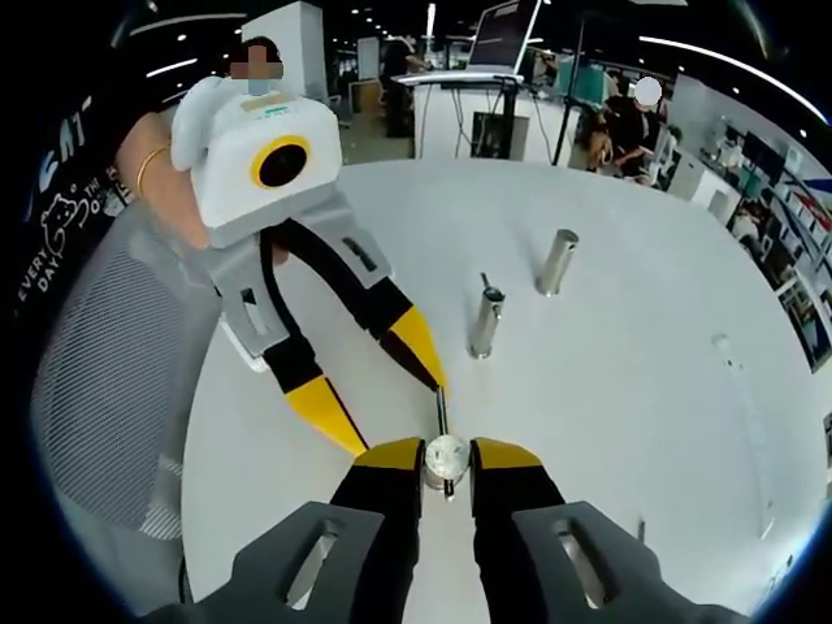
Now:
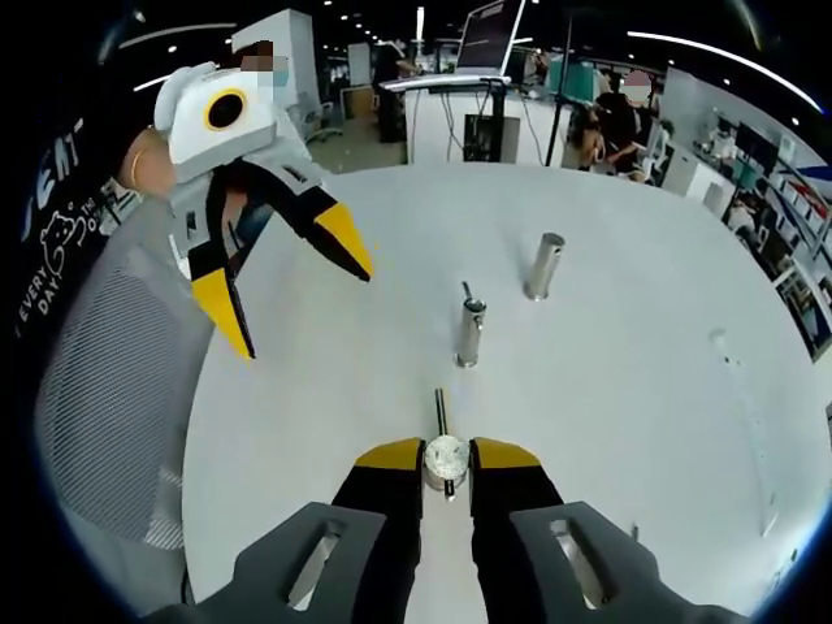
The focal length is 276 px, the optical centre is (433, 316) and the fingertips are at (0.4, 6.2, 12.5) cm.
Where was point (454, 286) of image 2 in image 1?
[466, 280]
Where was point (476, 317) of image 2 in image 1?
[495, 307]
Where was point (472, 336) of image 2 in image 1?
[488, 326]
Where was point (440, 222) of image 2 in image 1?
[450, 217]
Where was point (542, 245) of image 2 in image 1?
[557, 240]
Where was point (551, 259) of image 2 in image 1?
[565, 255]
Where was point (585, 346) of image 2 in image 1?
[595, 343]
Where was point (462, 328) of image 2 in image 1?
[478, 319]
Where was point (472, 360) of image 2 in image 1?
[486, 352]
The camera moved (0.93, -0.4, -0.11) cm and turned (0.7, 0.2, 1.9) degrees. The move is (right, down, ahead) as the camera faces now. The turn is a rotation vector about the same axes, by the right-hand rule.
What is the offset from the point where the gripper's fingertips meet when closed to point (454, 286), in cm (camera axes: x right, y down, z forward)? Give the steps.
Match in image 1: (466, 280)
Lens distortion: small
Without the rotation = (466, 280) rotated by (-0.7, -0.2, -1.9) degrees = (464, 282)
Shift in x = 464 - 454 = 10 px
Pixels from centre = 464 - 433 = 31 px
Depth = (focal length × move right - pixels from centre × move ahead) / shift = (276 × 0.93 - 31 × (-0.11)) / 10 = (256.68 - (-3.41)) / 10 = 260.09 / 10 = 26.0 cm
Right of the camera = (x - centre x) × depth / focal length = (454 - 433) × 26.0 / 276 = 2.0 cm
Down from the camera = (y - centre y) × depth / focal length = (286 - 316) × 26.0 / 276 = -2.8 cm
From the fingertips = (right, down, depth) - fingertips = (2.0, -2.8, 26.0) - (0.4, 6.2, 12.5) = (1.6, -9.0, 13.5) cm
Would the fingertips close on that exact spot? no
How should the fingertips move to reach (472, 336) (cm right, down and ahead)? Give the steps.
Match in image 1: (488, 326)
Lens distortion: too large to triangulate
Depth by eye ≈ 17.3 cm
Right of the camera = (x - centre x) × depth / focal length = (472 - 433) × 17.3 / 276 = 2.4 cm
Down from the camera = (y - centre y) × depth / focal length = (336 - 316) × 17.3 / 276 = 1.3 cm
From the fingertips = (right, down, depth) - fingertips = (2.4, 1.3, 17.3) - (0.4, 6.2, 12.5) = (2.0, -4.9, 4.8) cm
Would the fingertips close on that exact spot? no
